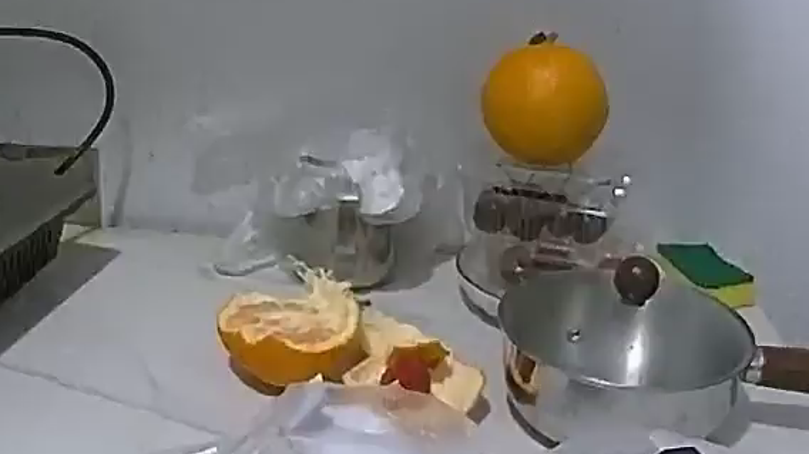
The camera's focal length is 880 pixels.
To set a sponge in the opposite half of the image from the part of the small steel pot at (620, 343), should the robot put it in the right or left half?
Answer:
left
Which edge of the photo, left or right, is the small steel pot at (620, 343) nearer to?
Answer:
right
